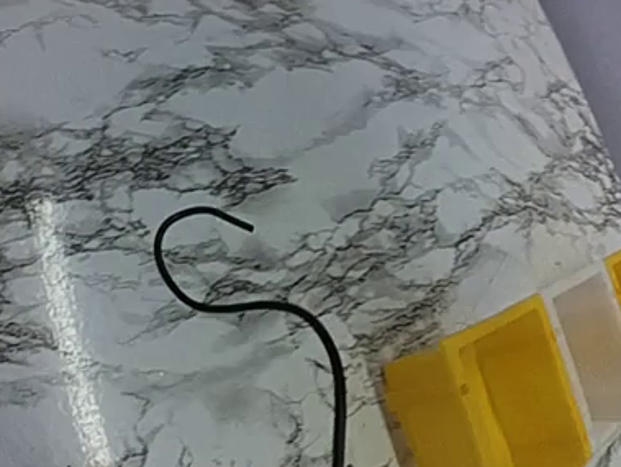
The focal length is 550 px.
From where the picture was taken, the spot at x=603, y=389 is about 0.468 m away.
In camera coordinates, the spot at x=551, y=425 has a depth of 0.392 m.
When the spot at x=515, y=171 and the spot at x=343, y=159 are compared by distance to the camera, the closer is the spot at x=343, y=159.
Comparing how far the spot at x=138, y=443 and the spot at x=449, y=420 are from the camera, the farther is the spot at x=449, y=420.
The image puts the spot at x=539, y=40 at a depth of 0.723 m.
